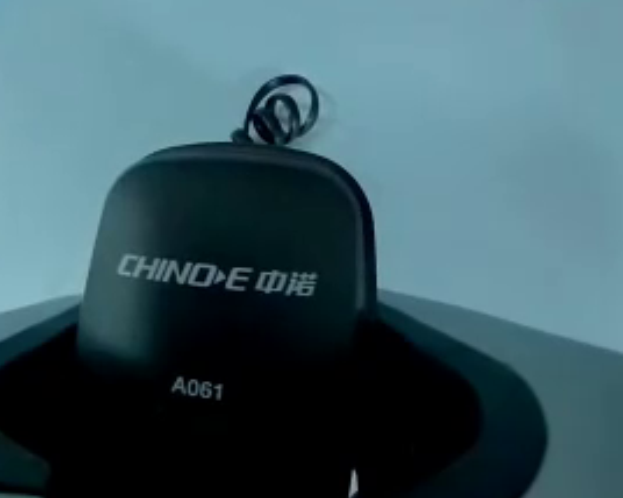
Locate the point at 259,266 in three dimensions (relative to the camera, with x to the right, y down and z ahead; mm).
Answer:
(-13, 5, 91)

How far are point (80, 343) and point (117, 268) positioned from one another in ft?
0.080

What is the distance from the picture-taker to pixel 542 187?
0.131 metres

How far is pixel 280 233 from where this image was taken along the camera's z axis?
0.093 meters

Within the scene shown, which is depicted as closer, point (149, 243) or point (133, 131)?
point (149, 243)

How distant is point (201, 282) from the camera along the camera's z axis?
0.291 ft

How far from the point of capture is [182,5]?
124mm

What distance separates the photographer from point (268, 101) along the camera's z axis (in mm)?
125

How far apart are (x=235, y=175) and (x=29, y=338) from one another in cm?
7.1

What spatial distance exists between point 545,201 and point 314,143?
92 millimetres

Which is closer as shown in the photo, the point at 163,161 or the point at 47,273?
the point at 163,161

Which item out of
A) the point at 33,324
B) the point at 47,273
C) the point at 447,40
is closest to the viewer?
the point at 33,324

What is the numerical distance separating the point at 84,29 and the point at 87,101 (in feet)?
0.142

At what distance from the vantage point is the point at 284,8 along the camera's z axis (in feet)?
0.420

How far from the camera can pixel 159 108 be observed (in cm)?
12.0

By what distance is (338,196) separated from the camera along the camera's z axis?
0.096 m

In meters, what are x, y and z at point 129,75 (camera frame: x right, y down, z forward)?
(-0.075, -0.069, 0.119)

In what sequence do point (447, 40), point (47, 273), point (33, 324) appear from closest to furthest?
point (33, 324) < point (47, 273) < point (447, 40)

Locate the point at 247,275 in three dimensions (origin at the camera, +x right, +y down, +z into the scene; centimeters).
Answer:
(-1.6, 0.7, 9.1)

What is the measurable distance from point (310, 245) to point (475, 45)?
0.119m

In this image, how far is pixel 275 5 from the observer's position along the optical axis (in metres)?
0.128

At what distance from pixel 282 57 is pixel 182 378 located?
11.8cm

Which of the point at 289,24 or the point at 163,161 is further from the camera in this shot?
the point at 289,24
